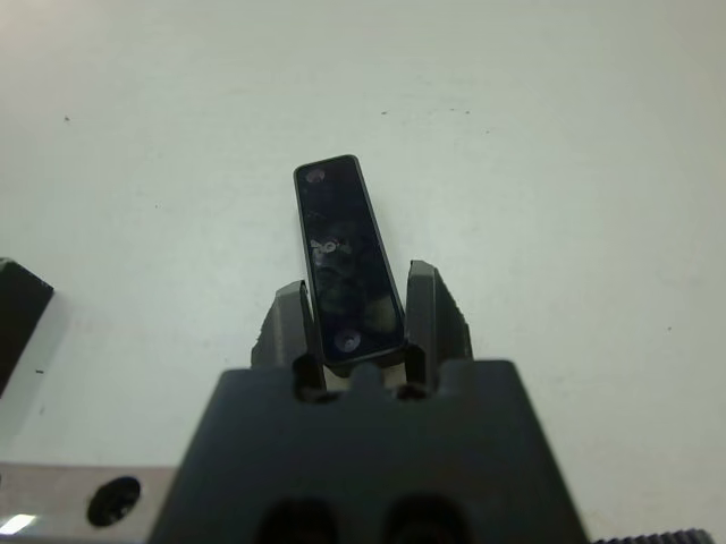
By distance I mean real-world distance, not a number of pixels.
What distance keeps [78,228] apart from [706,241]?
0.260m

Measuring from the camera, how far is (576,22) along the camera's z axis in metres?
0.239

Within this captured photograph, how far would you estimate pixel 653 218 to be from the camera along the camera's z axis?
13.9 centimetres

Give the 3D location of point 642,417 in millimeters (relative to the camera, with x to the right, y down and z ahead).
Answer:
(80, 38, 100)

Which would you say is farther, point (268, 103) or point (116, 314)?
point (268, 103)

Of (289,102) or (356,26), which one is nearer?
(289,102)

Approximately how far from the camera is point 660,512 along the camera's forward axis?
0.088 meters

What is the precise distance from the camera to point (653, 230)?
0.444 ft

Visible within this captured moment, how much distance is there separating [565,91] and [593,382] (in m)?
0.170

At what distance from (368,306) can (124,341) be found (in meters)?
0.085

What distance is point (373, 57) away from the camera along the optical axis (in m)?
0.214

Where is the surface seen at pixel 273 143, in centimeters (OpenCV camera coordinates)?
(-5.1, -7.4, 16.9)

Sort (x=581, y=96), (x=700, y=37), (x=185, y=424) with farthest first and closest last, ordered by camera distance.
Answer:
(x=700, y=37), (x=581, y=96), (x=185, y=424)

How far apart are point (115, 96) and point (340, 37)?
0.147m

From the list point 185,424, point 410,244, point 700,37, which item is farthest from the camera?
point 700,37

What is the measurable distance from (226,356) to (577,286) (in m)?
0.126

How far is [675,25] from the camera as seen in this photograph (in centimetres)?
24.0

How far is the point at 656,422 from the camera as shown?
99 mm

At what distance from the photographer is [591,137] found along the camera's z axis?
0.167m

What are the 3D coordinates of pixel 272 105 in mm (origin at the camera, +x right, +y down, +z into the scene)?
(-57, -103, 187)

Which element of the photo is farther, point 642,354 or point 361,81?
point 361,81

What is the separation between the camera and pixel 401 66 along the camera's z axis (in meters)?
0.207

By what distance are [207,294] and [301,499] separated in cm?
9.9
